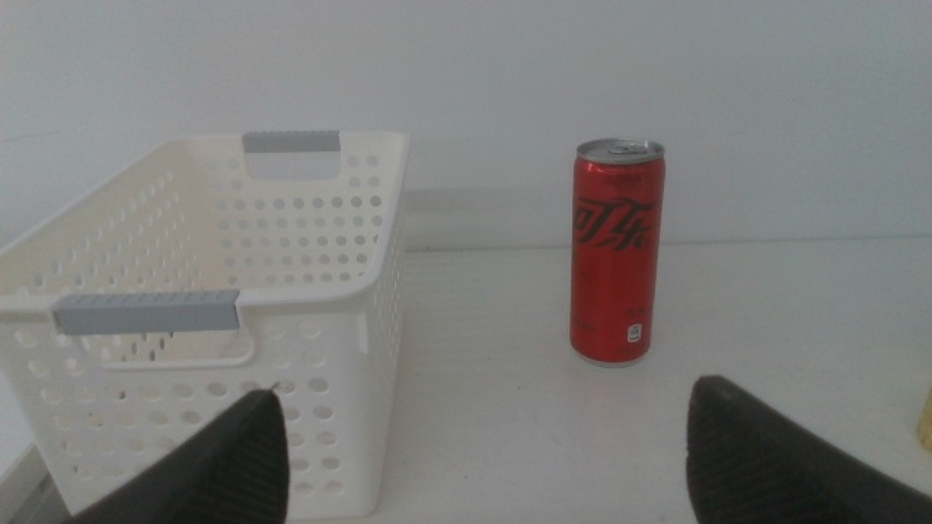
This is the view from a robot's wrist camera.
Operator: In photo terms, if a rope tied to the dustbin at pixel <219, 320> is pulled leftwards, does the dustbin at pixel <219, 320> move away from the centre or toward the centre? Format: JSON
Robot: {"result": "away from the centre"}
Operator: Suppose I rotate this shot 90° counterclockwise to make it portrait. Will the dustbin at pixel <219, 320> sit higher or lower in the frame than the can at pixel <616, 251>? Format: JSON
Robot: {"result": "lower"}
